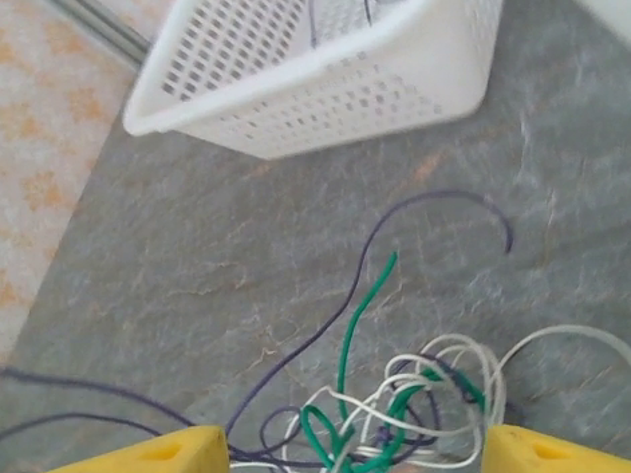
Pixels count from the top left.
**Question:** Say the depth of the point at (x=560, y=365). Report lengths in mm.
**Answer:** 208 mm

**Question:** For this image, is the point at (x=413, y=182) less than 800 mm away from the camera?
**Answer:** yes

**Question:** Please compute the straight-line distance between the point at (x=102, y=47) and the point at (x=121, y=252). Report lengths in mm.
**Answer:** 406 mm

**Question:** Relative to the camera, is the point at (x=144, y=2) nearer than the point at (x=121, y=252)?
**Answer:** no

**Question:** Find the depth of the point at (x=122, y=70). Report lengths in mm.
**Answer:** 822 mm

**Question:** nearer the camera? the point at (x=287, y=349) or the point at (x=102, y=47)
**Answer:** the point at (x=287, y=349)

